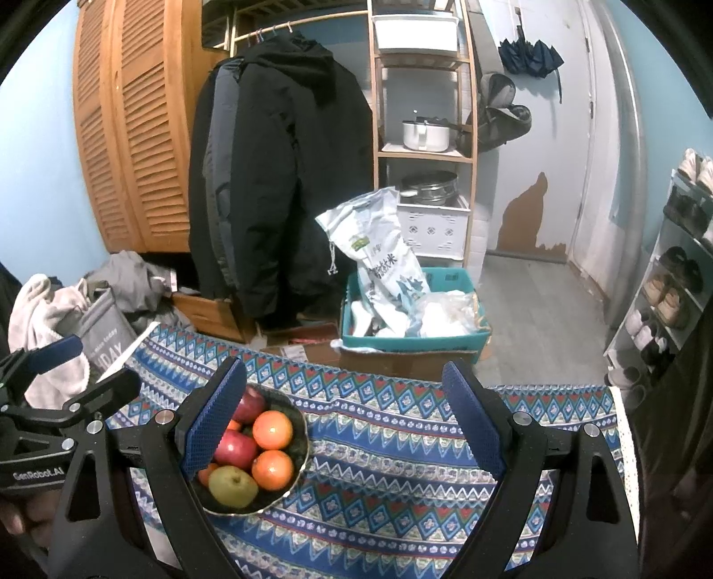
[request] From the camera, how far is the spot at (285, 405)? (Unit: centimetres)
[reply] 41.0 cm
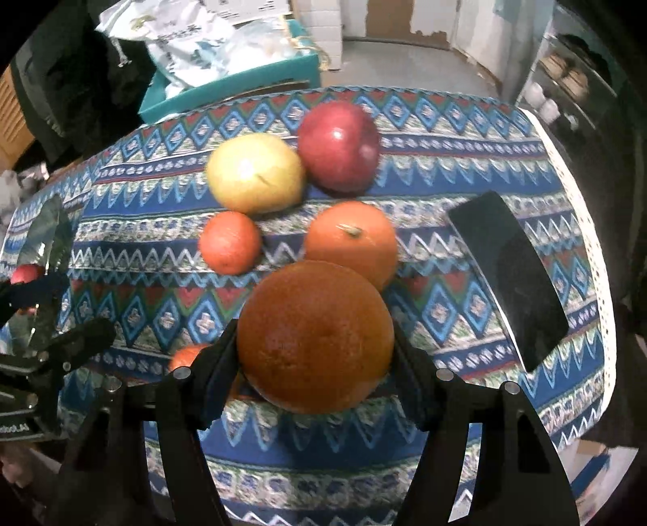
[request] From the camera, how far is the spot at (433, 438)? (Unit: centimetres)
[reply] 4.7 cm
